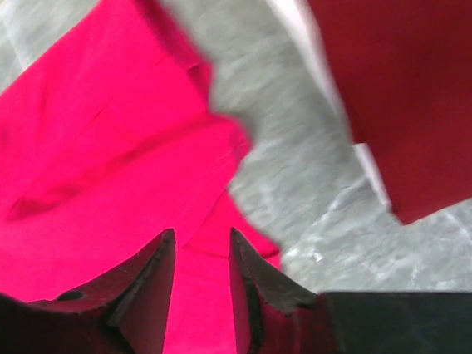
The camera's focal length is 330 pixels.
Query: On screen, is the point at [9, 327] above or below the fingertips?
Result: The point at [9, 327] appears below the fingertips in the shot.
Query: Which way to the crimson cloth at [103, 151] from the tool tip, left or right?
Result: For the crimson cloth at [103, 151], it's left.
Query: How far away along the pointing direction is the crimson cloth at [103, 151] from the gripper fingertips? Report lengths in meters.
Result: 0.095 m along the approach axis.
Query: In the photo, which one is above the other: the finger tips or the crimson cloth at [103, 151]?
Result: The crimson cloth at [103, 151] appears above the finger tips in the photo.
